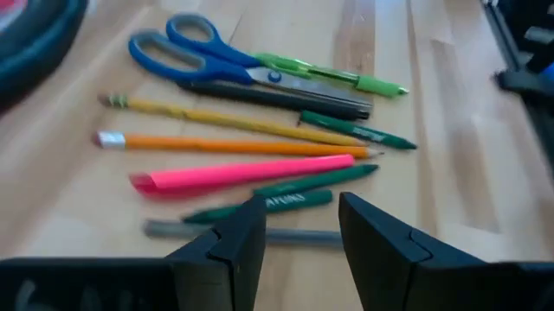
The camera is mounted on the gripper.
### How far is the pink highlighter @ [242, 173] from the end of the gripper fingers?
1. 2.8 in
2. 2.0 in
1. 2.8 in

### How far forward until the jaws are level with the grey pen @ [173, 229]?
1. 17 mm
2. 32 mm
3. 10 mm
2. 32 mm

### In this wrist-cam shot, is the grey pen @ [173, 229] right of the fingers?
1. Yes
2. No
2. No

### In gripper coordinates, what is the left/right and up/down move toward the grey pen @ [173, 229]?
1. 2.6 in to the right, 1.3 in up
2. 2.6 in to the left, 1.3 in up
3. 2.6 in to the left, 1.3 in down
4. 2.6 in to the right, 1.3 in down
3. 2.6 in to the left, 1.3 in down

